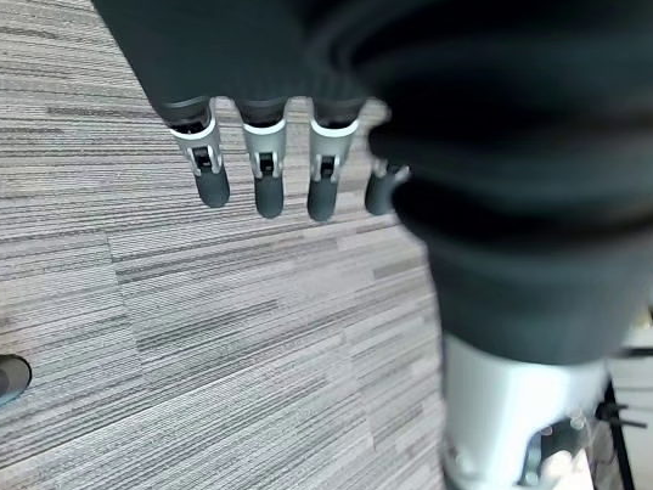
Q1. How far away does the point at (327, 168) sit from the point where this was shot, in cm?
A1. 14.3 centimeters

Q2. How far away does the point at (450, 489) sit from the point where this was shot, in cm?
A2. 10.7 centimeters

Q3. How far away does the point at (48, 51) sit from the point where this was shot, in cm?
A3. 59.8 centimeters

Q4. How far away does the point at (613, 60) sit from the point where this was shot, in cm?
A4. 4.4 centimeters

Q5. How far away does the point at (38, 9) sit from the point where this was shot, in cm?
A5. 60.1 centimeters

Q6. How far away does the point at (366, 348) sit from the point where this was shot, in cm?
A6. 90.7 centimeters

